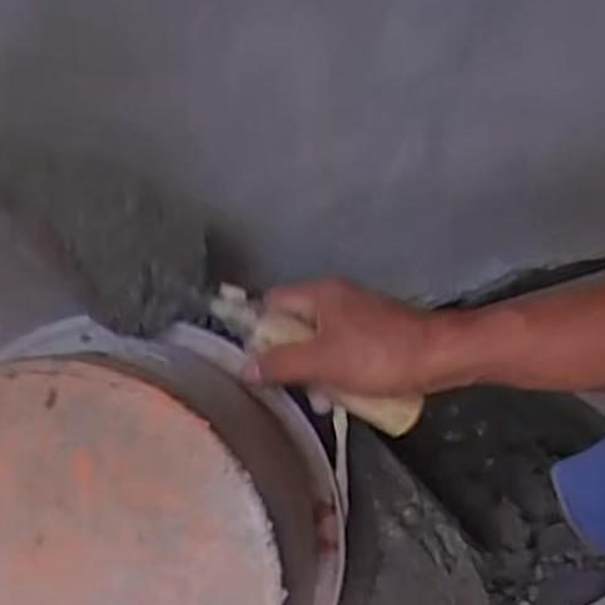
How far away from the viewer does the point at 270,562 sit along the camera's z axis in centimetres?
29.6

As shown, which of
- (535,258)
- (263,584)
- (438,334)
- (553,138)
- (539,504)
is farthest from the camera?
(535,258)

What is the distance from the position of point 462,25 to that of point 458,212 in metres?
0.216

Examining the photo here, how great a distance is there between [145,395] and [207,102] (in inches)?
15.05

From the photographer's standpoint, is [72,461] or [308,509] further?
[308,509]

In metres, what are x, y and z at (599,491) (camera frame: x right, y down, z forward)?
(0.127, 0.082, 0.347)

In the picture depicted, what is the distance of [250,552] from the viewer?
0.296 meters

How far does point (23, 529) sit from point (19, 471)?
0.023m

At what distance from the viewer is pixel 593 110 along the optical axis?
862 millimetres

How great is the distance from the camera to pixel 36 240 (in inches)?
18.00

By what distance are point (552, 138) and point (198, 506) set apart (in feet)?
2.176

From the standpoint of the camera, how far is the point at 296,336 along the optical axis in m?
0.457

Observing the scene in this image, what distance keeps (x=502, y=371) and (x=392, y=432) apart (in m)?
0.075

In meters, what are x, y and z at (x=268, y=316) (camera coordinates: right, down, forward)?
(-0.020, 0.009, 0.456)

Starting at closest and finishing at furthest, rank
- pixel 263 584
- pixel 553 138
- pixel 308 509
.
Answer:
1. pixel 263 584
2. pixel 308 509
3. pixel 553 138

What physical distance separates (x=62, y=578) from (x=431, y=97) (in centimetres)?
52.0

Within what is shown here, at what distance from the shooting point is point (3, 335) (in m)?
0.581

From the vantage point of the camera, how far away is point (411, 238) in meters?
0.808

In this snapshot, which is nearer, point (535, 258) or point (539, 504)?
point (539, 504)

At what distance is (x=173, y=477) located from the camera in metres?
0.302

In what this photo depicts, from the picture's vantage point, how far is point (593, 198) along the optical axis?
0.948 meters

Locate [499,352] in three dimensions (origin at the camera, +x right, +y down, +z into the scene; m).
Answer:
(0.105, 0.029, 0.439)

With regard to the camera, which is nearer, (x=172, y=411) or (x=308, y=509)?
(x=172, y=411)
